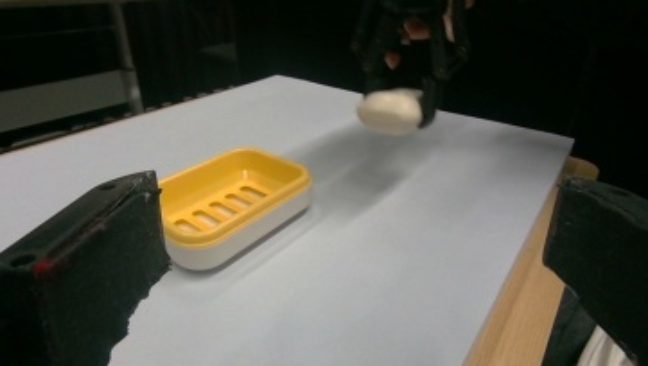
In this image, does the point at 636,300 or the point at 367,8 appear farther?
the point at 367,8

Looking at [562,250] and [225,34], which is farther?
[225,34]

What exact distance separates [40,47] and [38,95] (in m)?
0.193

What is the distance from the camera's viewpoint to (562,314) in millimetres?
268

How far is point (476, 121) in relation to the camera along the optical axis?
1.806 feet

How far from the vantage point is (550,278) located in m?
0.288

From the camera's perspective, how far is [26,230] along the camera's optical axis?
0.314 meters

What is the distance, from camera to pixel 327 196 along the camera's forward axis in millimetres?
366

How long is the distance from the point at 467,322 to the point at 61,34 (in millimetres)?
1865

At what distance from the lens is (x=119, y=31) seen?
1523 mm

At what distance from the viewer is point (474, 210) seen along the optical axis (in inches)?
13.76

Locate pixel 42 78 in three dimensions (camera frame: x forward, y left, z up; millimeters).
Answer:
(1567, 1163, 433)

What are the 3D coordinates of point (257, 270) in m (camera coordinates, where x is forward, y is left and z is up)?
(0.278, 0.047, -0.062)

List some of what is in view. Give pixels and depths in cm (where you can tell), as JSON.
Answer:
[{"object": "bar", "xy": [392, 112], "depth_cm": 29.8}, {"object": "soap dish", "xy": [230, 205]}]

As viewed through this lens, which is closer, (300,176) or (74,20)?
(300,176)

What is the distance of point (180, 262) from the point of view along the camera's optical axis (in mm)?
264

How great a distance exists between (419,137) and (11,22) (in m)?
1.713

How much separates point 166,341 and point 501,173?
350 millimetres
